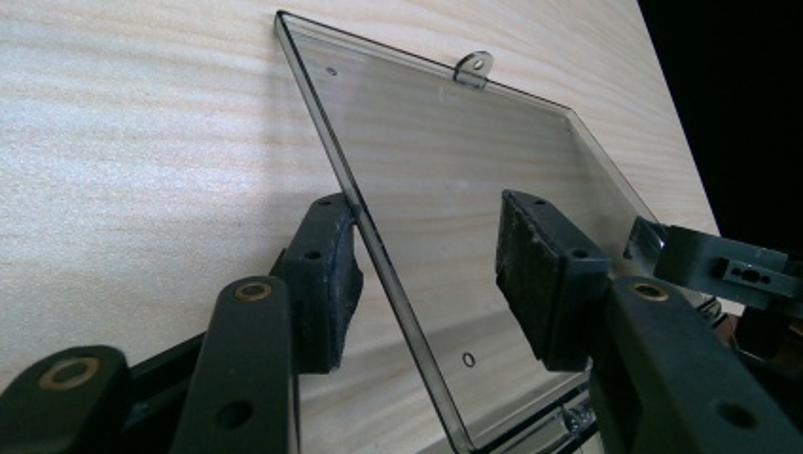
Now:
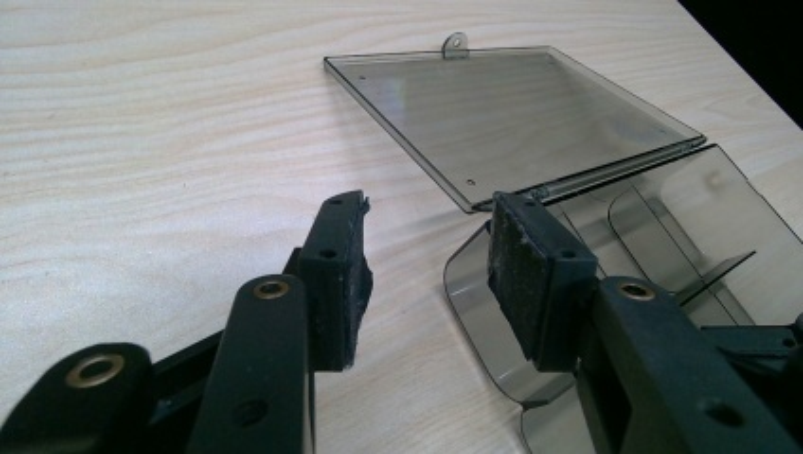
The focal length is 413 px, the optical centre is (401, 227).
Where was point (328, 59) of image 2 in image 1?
[284, 16]
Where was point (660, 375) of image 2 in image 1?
on the gripper
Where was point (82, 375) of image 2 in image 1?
on the gripper
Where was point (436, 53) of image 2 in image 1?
[447, 69]
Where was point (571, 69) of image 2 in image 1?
[582, 144]
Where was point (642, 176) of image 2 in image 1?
hidden
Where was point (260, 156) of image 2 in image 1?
[69, 167]
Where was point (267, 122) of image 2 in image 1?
[119, 95]
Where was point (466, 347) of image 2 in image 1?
out of view
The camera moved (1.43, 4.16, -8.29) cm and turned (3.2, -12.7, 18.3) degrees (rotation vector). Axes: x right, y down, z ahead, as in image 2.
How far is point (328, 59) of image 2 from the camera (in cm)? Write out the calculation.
Match in image 1: (284, 16)
Lens distortion: small
Without the rotation = (284, 16) rotated by (-3.2, 12.7, -18.3) degrees = (327, 83)
Disparity in y = 83 − 59 = 24 px
Pixels from centre = 83 − 227 = -144 px
Depth = (focal length × move down − pixels from centre × move ahead) / disparity = (413 × 4.16 − (-144) × (-8.29)) / 24 = (1718.08 − 1193.76) / 24 = 524.32 / 24 = 21.8 cm
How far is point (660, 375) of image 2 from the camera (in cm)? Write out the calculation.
Match in image 1: it moves with the camera, so can't triangulate
Estimated depth ≈ 5.5 cm
